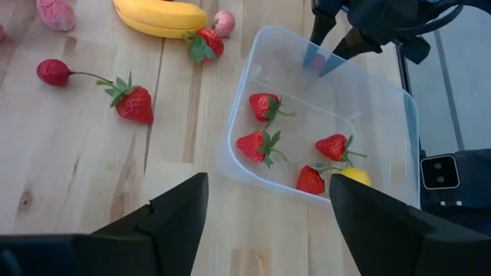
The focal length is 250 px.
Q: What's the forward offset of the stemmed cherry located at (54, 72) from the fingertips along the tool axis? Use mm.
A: 116 mm
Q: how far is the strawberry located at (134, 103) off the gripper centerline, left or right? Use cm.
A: left 11.0 cm
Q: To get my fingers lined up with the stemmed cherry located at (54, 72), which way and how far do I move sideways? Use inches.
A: left 6.8 in
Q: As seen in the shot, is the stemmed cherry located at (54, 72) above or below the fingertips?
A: above
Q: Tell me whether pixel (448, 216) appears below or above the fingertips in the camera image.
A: below
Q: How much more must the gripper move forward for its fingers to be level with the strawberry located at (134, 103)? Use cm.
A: 11.9 cm
